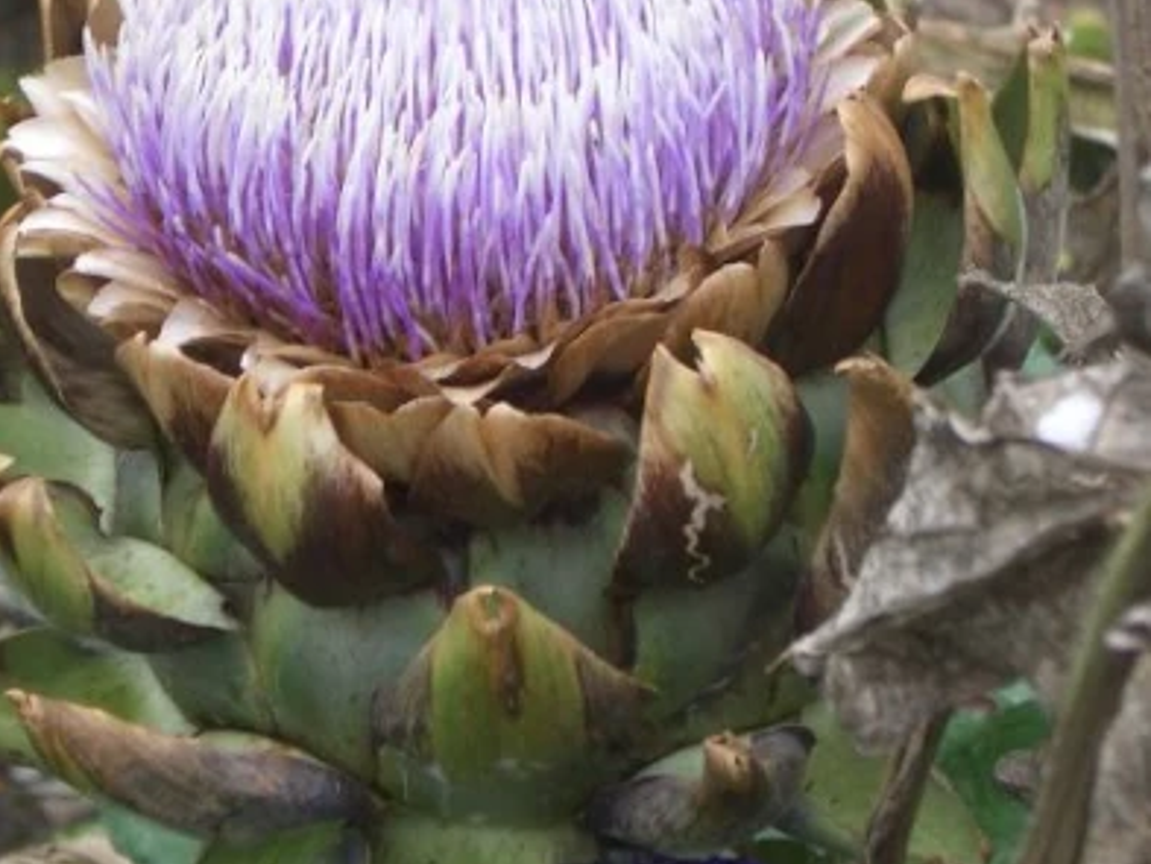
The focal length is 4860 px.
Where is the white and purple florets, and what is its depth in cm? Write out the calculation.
Position in the image: (455, 98)
Opposite edges: (33, 168), (824, 21)
Apparent span = √((824 - 33)² + (168 - 21)²) = 805 px
Physical span ≈ 9.0 cm
Distance from the camera = focal length × physical span / apparent span = 4860 × 9.0 / 805 = 54.3 cm
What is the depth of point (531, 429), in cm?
51.5
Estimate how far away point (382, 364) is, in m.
0.536
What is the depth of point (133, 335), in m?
0.548
